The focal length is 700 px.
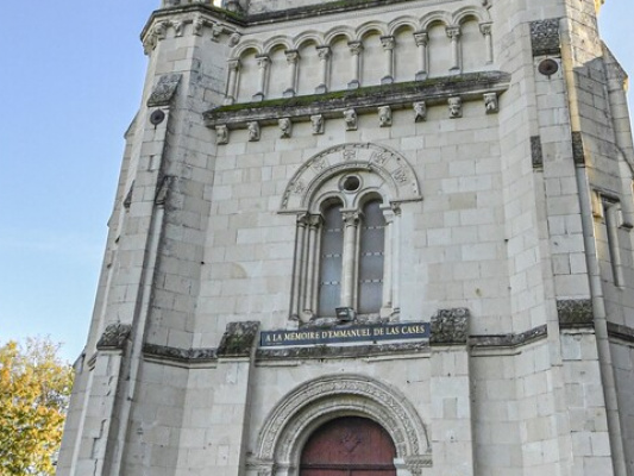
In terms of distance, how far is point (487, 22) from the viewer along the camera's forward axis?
14.7 meters

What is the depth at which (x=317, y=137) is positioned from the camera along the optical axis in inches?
585

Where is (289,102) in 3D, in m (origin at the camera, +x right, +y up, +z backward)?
(-0.59, 2.92, -15.14)

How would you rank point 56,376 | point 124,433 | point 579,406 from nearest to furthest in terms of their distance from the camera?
1. point 579,406
2. point 124,433
3. point 56,376

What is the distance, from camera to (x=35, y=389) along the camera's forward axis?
98.7ft

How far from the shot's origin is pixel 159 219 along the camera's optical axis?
554 inches

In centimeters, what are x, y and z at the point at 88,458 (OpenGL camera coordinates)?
(-385, -373, -1199)

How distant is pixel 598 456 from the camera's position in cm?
980

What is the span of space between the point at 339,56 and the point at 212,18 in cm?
319

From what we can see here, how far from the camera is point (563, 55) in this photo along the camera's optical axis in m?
13.1

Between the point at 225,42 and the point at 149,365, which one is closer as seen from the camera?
the point at 149,365

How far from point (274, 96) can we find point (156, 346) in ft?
20.4

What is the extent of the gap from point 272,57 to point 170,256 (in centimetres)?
546

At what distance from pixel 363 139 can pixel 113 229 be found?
20.0 ft

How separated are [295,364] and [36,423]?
66.9 feet

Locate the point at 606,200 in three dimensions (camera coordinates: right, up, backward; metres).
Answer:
(5.19, 0.67, -12.29)

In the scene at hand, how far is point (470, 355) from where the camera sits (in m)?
11.7

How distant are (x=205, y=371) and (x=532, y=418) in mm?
5955

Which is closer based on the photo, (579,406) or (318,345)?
(579,406)

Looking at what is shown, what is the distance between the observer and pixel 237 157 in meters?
15.3

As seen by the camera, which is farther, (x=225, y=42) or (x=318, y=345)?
(x=225, y=42)

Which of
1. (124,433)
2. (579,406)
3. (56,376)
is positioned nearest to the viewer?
(579,406)

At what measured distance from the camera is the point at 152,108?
49.9ft
